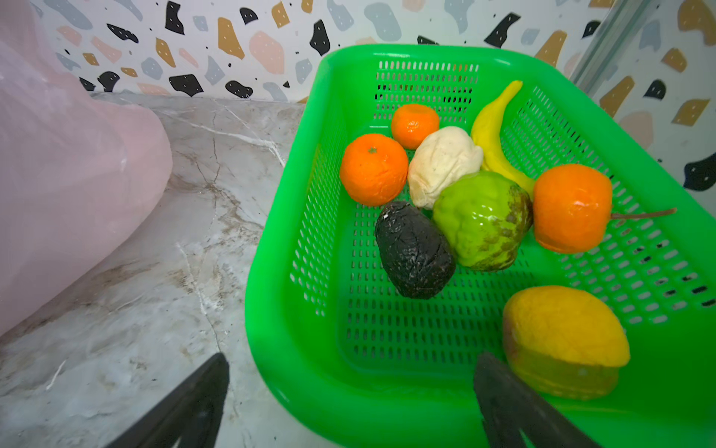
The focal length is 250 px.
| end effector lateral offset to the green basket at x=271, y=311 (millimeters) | left by 39 |
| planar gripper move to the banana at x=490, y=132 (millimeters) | right by 168, up by 43 |
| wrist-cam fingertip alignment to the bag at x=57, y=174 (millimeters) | left by 205, up by 38 |
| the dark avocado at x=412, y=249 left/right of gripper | right |
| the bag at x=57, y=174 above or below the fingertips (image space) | above |
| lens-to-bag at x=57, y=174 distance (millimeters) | 173 |
